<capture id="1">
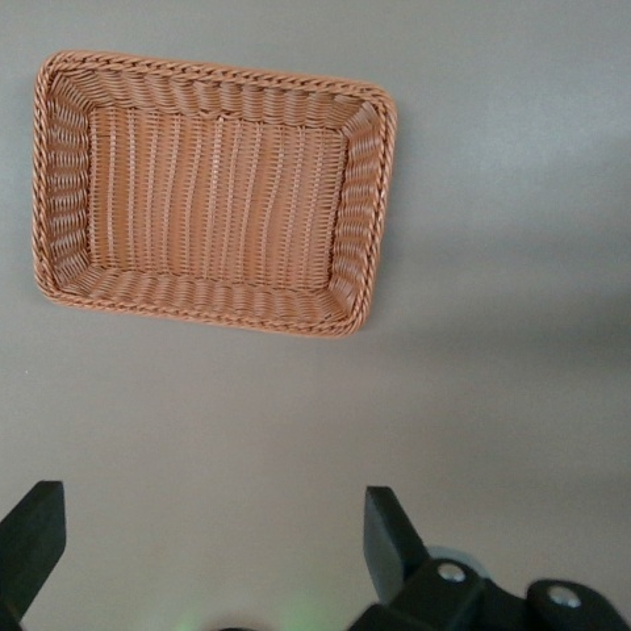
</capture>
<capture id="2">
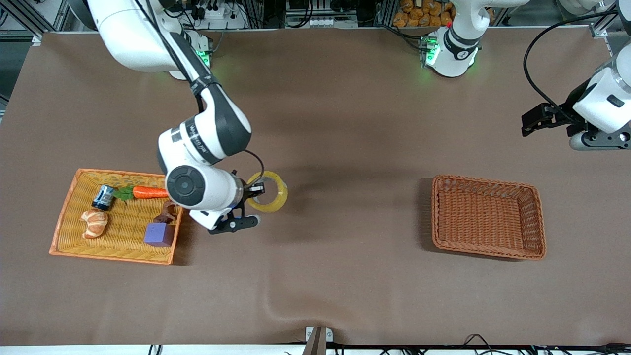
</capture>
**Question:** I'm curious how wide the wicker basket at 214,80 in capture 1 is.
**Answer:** 245 millimeters

